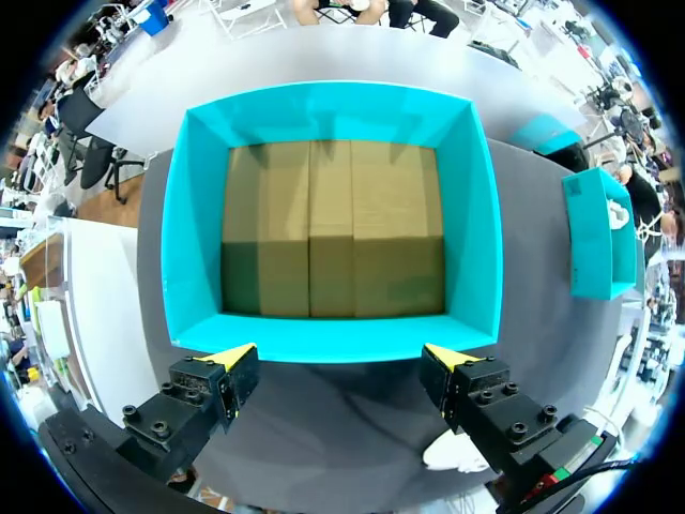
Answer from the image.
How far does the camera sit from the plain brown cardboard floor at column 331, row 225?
Somewhere near 331 millimeters.
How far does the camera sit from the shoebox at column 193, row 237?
Somewhere near 251 millimeters.
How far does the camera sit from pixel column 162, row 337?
Somewhere near 335 millimeters.
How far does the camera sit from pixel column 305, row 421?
Somewhere near 338 millimeters.
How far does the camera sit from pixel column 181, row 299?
Somewhere near 222 millimeters.
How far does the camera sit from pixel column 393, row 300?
Somewhere near 332 millimeters.
